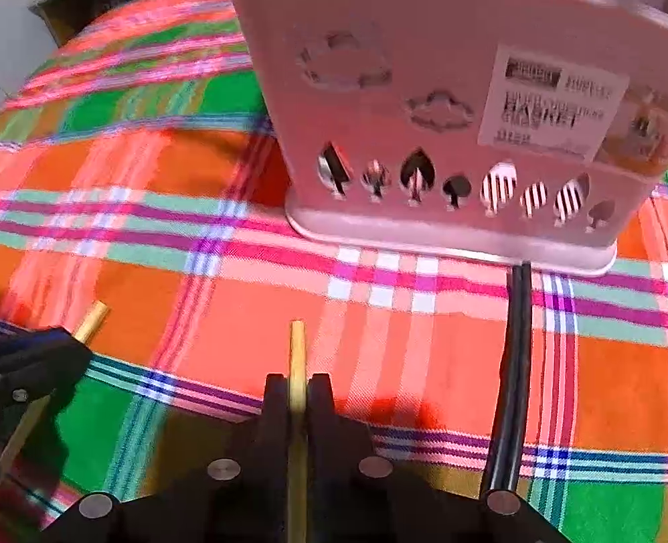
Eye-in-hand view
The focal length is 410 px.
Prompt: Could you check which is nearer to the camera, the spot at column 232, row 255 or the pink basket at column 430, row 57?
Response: The pink basket at column 430, row 57

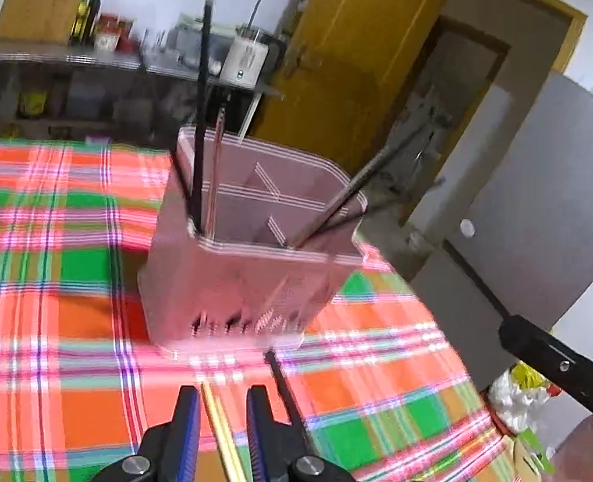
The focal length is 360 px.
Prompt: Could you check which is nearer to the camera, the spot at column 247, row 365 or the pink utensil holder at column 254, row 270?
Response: The pink utensil holder at column 254, row 270

